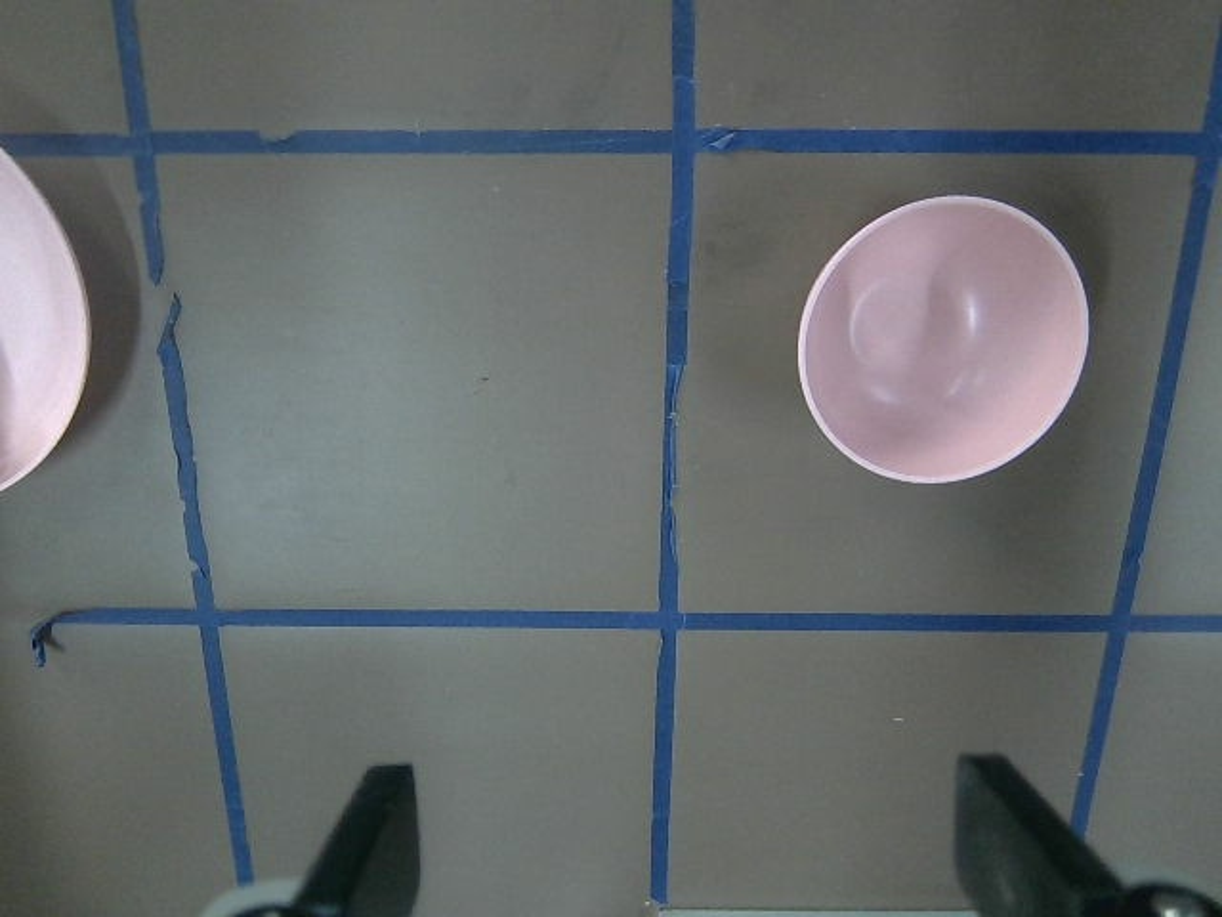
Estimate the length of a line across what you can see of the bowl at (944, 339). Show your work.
True span ≈ 11.8 cm
Edges: (944, 197), (944, 482)
Span in pixels = 482 - 197 = 285 px
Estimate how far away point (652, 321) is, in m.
0.42
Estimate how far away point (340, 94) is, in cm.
38.8
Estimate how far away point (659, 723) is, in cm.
48.4
